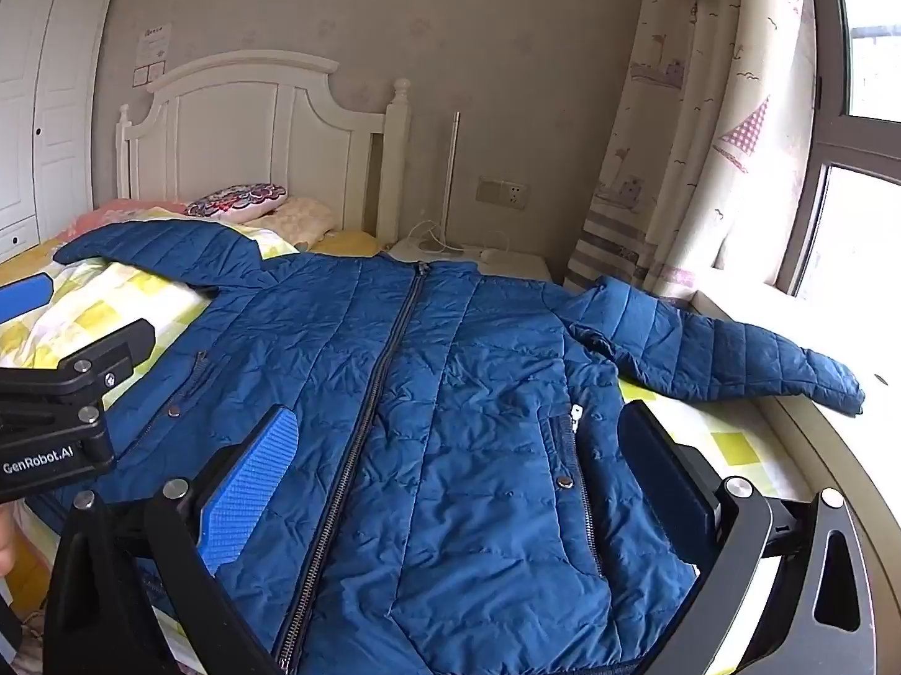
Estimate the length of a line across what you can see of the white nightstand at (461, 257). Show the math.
Physical size ≈ 53.0 cm
Edges: (392, 248), (547, 269)
Size in pixels = √((547 − 392)² + (269 − 248)²) = 156 px
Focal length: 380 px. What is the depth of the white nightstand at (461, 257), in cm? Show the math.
Depth = focal length × physical size ÷ size in pixels = 380 × 53.0 ÷ 156 = 129.1 cm
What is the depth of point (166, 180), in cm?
132.8
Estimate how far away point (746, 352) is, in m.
0.415
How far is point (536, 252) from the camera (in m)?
1.395
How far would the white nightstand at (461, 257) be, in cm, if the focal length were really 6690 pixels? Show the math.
Depth = focal length × physical size ÷ size in pixels = 6690 × 53.0 ÷ 156 = 2272.9 cm
